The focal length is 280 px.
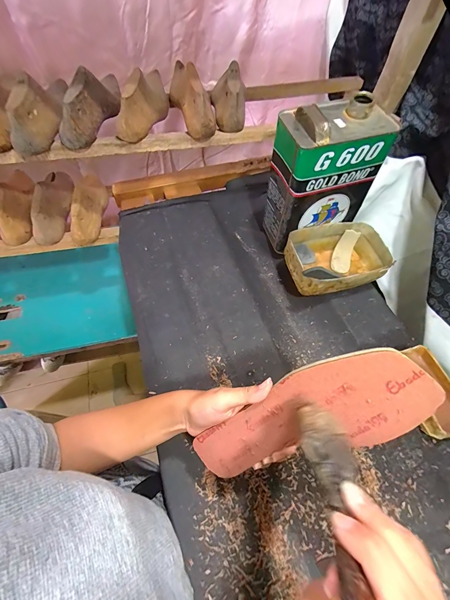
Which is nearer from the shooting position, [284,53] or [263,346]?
[263,346]

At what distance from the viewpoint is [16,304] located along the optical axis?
2.735ft

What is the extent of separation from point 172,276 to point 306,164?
1.019 ft

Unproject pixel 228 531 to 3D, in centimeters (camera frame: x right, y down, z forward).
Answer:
(0.5, 28.7, 35.3)

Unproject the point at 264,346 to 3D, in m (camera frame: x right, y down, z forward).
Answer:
(0.068, 0.079, 0.490)

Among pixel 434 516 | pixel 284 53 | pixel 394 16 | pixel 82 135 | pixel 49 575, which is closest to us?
pixel 49 575

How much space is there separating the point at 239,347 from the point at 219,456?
204mm

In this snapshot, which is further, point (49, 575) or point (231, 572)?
point (231, 572)

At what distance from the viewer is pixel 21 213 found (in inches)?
26.04

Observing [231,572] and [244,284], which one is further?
[244,284]

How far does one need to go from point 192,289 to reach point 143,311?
0.101 metres

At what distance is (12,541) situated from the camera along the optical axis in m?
0.173

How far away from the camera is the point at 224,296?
54.3cm

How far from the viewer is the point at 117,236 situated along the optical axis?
65.4cm

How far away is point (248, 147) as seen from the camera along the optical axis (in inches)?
43.44

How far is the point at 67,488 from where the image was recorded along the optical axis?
222 millimetres

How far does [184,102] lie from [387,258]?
46.8 cm

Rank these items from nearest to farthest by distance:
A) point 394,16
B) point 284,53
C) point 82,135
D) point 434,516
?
1. point 434,516
2. point 82,135
3. point 394,16
4. point 284,53

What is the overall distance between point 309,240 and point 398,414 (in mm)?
412

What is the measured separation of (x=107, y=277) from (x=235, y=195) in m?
0.464

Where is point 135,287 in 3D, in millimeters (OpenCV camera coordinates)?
(-173, -24, 548)

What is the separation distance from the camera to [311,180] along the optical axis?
17.92 inches

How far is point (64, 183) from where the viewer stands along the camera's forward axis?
728mm
